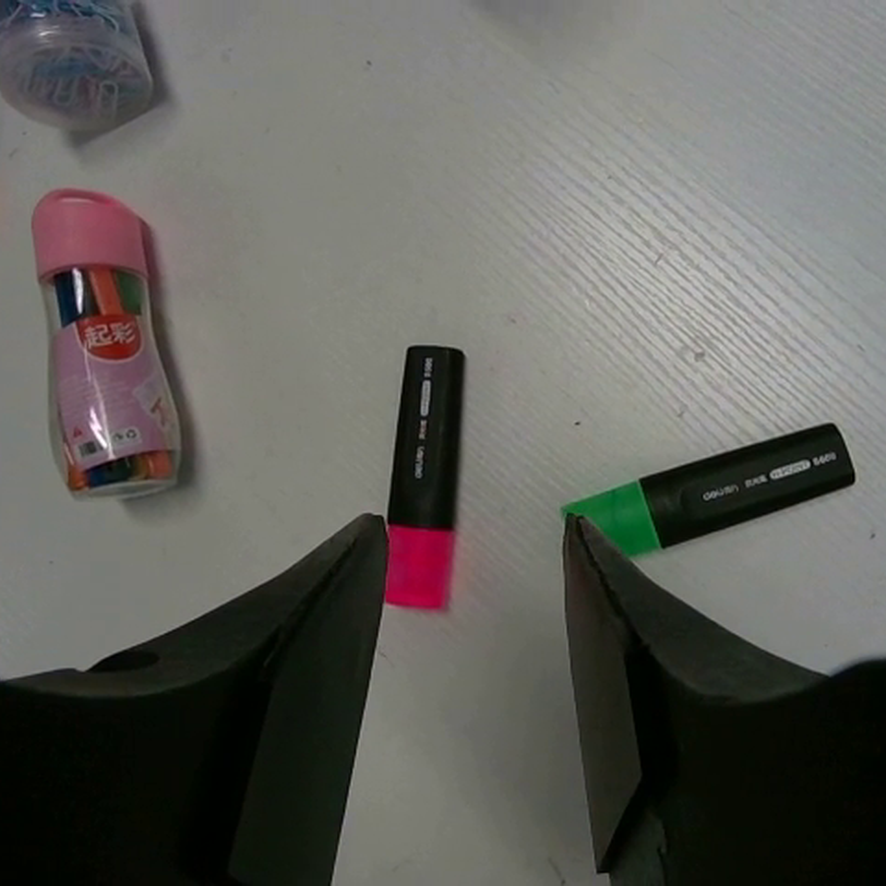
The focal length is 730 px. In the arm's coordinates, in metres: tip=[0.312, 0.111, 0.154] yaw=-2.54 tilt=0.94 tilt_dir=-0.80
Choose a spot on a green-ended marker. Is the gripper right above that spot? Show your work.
Green-ended marker: pixel (685, 502)
Spot straight below the gripper: (568, 509)
Error right in the image ≈ 0.045 m
Error up in the image ≈ 0.004 m
Image right, in the arm's axes = (cos(yaw), sin(yaw)) = (cos(-2.54), sin(-2.54)) = (-0.824, -0.566)
Image up, in the arm's axes = (-sin(yaw), cos(yaw)) = (0.566, -0.824)
Move = error right × image right + error up × image up = 0.045 × (-0.824, -0.566) + 0.004 × (0.566, -0.824) = (-0.035, -0.029) m
New position = tip + move = (0.312, 0.111) + (-0.035, -0.029) = (0.277, 0.082) m
Distance to move = √((-0.035)² + (-0.029)²) = 0.045 m
Lined up (within 0.02 m)? 0.045 ≥ 0.02, so no
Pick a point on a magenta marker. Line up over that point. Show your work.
Magenta marker: pixel (423, 490)
Spot straight below the gripper: (568, 509)
Error right in the image ≈ -0.055 m
Error up in the image ≈ 0.008 m
Image right, in the arm's axes = (cos(yaw), sin(yaw)) = (cos(-2.54), sin(-2.54)) = (-0.824, -0.566)
Image up, in the arm's axes = (-sin(yaw), cos(yaw)) = (0.566, -0.824)
Move = error right × image right + error up × image up = -0.055 × (-0.824, -0.566) + 0.008 × (0.566, -0.824) = (0.050, 0.025) m
New position = tip + move = (0.312, 0.111) + (0.050, 0.025) = (0.362, 0.136) m
Distance to move = √(0.050² + 0.025²) = 0.056 m
Lined up before moving (within 0.02 m)? 0.056 ≥ 0.02, so no
